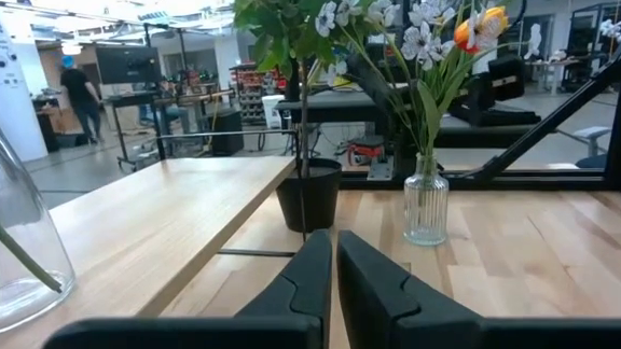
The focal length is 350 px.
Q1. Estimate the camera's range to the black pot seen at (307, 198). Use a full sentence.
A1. From the viewpoint of this photo, the black pot seen at (307, 198) is 558 millimeters away.

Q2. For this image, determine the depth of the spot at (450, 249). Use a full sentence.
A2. Along the camera's viewing axis, the spot at (450, 249) is 529 millimeters out.

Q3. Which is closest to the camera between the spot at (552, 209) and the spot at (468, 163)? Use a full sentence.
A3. The spot at (552, 209) and the spot at (468, 163) differ in depth, and the closer of them is the spot at (552, 209).

